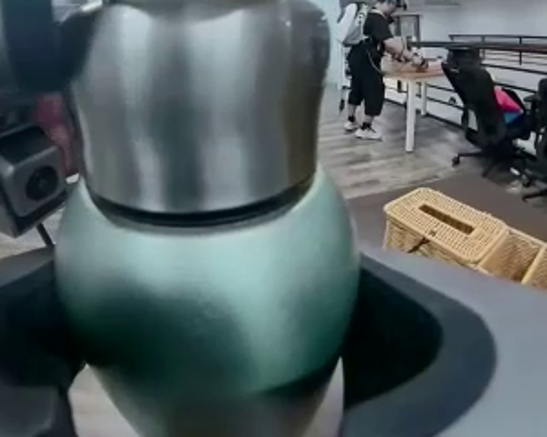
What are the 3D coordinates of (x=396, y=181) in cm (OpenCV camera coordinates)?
(107.1, -27.5, 239.1)

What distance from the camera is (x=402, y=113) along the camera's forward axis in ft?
12.912

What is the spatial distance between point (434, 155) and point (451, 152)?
20.8 cm

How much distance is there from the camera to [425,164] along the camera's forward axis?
2.560 metres

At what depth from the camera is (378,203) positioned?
718 mm

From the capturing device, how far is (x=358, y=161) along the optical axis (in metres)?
2.767

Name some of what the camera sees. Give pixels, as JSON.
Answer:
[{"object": "silver lid", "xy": [203, 86]}, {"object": "travel cup", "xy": [203, 286]}]

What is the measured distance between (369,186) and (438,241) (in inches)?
80.13

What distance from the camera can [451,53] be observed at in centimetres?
168.9

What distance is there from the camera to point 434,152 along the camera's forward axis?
274.5 centimetres

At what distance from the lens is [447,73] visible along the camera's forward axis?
5.977 ft

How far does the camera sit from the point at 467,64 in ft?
5.293

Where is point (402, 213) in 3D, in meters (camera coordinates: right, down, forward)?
(0.225, 0.001, 0.492)
